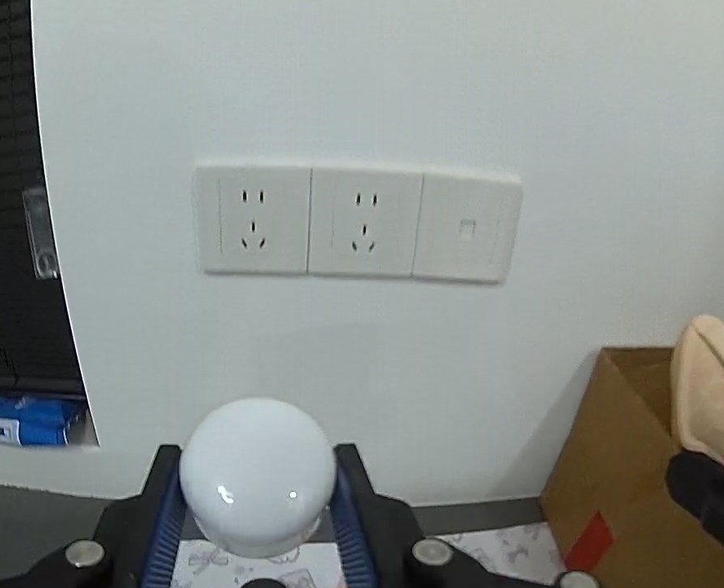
Question: Is pixel (313, 6) nearer the camera than the white ball located at (259, 476), or is it the reverse?
Answer: the white ball located at (259, 476)

Question: Given 50 millimeters, is pixel (321, 497) nearer the camera than that? (yes/no)
Answer: no

Question: Hey, which is nearer the camera, pixel (81, 365) or pixel (59, 236)?
Answer: pixel (59, 236)

Question: Of pixel (156, 378) and pixel (381, 515), which sits deeper in the scene?
Answer: pixel (156, 378)

Question: Say the depth of pixel (393, 253). (Unit: millimeters)
Answer: ~392 millimeters

Question: How far is the white ball located at (259, 476) from pixel (321, 497)? (Unit: millimeters)
Answer: ~15 millimeters

